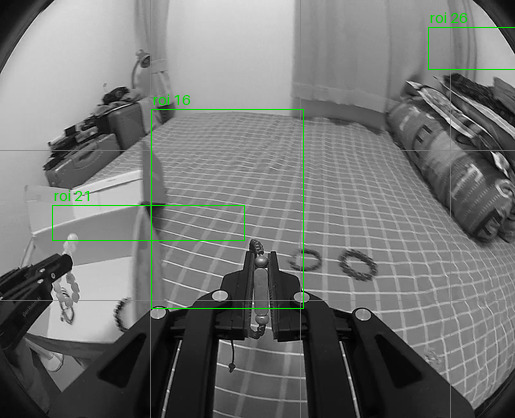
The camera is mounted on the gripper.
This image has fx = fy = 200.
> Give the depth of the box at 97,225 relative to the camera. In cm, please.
27 cm
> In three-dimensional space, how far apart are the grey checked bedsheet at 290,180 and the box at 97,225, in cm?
53 cm
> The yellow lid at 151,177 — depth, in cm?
37 cm
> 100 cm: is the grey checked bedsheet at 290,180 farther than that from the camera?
nope
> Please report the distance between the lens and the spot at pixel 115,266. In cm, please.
32 cm
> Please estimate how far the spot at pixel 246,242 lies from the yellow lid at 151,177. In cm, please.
25 cm
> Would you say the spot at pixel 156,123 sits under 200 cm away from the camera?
yep
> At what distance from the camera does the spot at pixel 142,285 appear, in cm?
21 cm
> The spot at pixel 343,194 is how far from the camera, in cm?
55 cm
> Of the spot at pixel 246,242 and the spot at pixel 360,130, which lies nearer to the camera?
the spot at pixel 246,242
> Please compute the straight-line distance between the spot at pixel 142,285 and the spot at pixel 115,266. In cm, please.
19 cm
